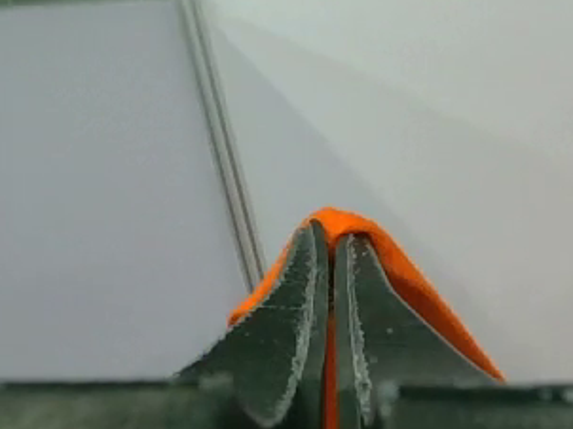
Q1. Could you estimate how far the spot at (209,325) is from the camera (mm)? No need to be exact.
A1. 1166 mm, roughly.

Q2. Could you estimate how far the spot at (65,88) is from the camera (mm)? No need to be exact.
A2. 1046 mm, roughly.

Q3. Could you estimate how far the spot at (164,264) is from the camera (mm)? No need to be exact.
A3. 1118 mm, roughly.

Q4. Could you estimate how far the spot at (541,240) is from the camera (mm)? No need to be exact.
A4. 858 mm, roughly.

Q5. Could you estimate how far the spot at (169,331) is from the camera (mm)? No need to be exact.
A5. 1118 mm, roughly.

